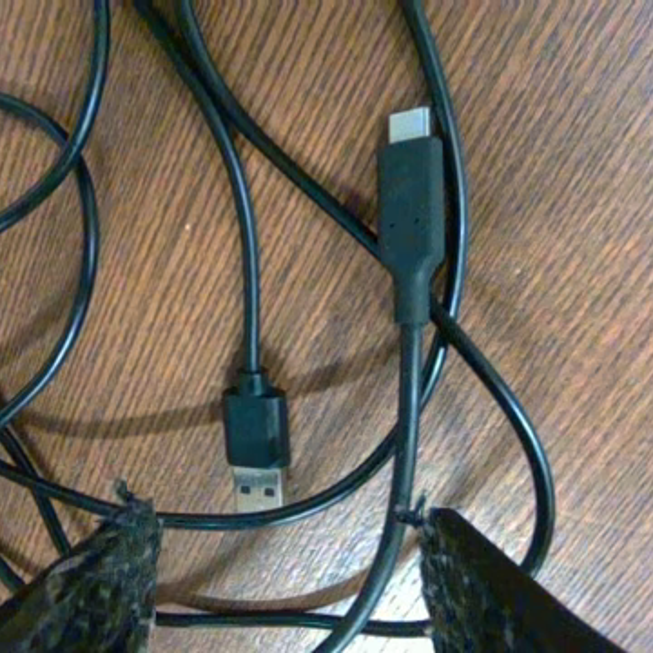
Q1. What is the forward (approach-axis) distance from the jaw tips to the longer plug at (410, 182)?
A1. Approx. 3.8cm.

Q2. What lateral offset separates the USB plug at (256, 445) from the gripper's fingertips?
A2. 0.9cm to the left.

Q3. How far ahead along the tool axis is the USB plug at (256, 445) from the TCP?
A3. Approx. 3.4cm.

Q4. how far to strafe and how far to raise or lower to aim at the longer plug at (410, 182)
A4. 2.1cm to the right and 4.9cm up.

